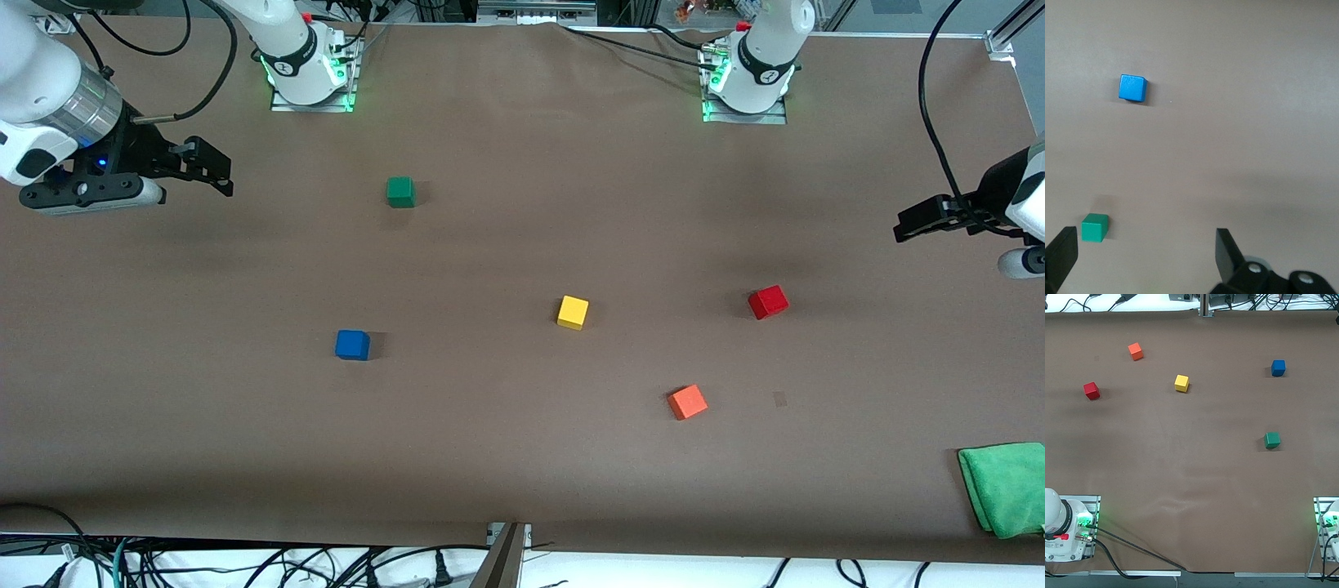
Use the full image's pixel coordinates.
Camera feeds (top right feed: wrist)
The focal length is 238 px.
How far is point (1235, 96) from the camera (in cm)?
53.4
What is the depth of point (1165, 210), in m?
0.588
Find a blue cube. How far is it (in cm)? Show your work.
Location: (1132, 88)
Edges: (1119, 86), (1147, 90)
Span in pixels = √((1147 − 1119)² + (90 − 86)²) = 28 px
Physical span ≈ 6.0 cm
Depth = focal length × physical span / span in pixels = 238 × 6.0 / 28 = 51.0 cm
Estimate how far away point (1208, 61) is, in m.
0.524
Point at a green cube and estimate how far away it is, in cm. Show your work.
Location: (1095, 228)
Edges: (1095, 213), (1095, 242)
Span in pixels = 242 − 213 = 29 px
Physical span ≈ 6.6 cm
Depth = focal length × physical span / span in pixels = 238 × 6.6 / 29 = 54.2 cm
